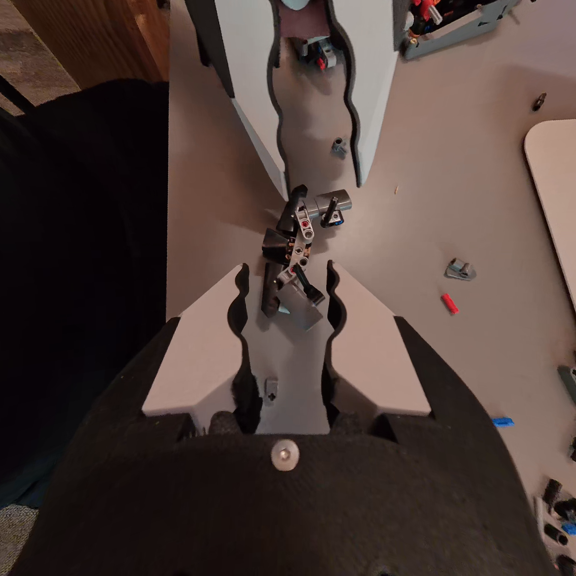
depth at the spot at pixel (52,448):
6.9in
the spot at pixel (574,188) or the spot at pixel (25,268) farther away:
the spot at pixel (574,188)
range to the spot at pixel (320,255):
7.4in
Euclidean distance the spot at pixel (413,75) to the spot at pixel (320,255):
7.7in
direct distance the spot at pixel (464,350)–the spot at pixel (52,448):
12.2in
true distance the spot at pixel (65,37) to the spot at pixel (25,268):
21.5in
